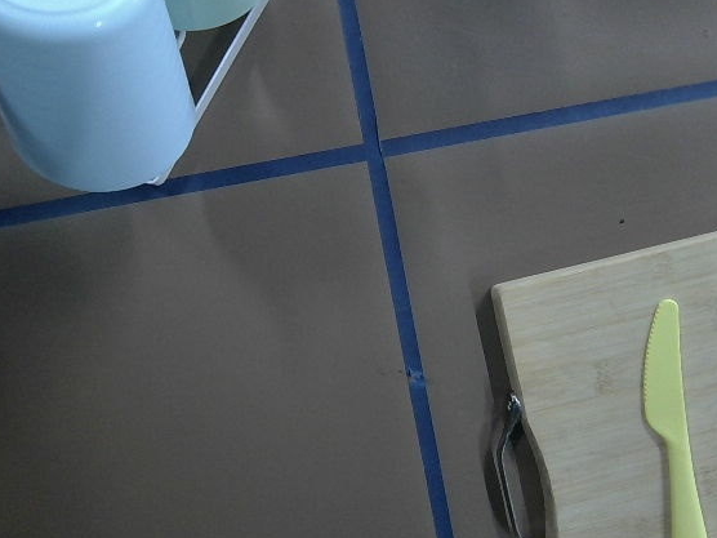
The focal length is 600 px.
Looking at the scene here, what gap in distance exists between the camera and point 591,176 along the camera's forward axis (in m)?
0.350

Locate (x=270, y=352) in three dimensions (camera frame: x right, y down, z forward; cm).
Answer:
(-5.1, 4.8, 34.7)

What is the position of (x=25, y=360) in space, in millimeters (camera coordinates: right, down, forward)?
(-189, 52, 341)

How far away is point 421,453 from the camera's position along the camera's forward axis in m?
0.353

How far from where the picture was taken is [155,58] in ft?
0.684

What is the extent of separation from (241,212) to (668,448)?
0.917ft

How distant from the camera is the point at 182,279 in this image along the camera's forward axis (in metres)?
0.343

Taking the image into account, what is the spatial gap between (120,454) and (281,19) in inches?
10.41

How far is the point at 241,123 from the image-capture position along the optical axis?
0.340 m

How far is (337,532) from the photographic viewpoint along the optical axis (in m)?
0.353

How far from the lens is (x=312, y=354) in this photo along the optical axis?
0.348 metres

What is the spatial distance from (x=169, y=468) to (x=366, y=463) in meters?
0.113

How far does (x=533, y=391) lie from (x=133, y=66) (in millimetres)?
263

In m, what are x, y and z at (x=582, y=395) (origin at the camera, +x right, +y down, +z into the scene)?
(0.127, 0.072, 0.342)

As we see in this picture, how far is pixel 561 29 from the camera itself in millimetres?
346

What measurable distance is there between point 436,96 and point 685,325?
19.4 cm

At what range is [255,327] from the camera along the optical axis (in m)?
0.346
